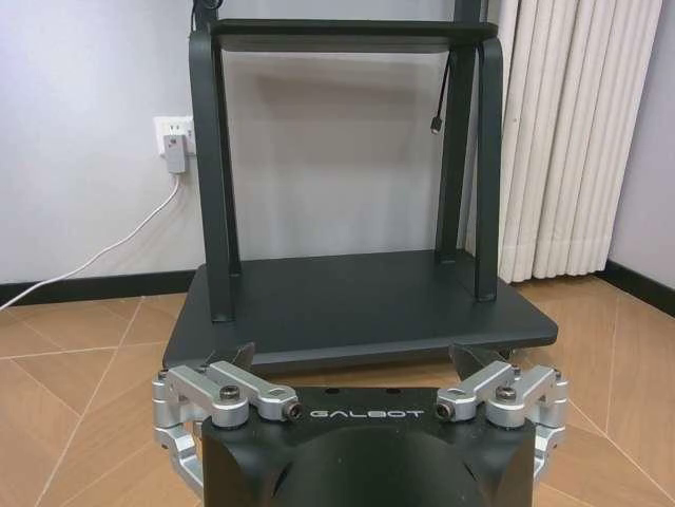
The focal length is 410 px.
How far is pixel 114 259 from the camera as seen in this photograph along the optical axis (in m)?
1.023

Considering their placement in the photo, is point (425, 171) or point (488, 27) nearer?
point (488, 27)

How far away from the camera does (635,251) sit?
3.411ft

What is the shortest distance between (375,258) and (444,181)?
0.253 meters

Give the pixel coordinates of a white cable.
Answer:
(95,258)

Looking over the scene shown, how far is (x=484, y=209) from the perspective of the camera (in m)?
0.795

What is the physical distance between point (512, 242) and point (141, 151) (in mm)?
909

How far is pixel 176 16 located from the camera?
85.7cm

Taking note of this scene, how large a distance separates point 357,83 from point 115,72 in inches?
20.90

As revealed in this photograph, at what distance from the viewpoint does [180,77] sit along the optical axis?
899 millimetres

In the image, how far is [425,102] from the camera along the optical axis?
101.8cm

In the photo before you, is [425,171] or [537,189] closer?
[537,189]

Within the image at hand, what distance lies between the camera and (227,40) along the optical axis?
70.3 cm

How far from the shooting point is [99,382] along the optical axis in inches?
29.42

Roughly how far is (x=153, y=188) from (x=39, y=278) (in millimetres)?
366

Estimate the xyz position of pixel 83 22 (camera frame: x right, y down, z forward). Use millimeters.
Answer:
(-503, -477, 833)

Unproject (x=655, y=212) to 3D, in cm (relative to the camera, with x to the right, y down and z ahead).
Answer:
(77.8, -10.6, 97.9)

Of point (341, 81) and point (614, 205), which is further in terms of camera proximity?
point (614, 205)
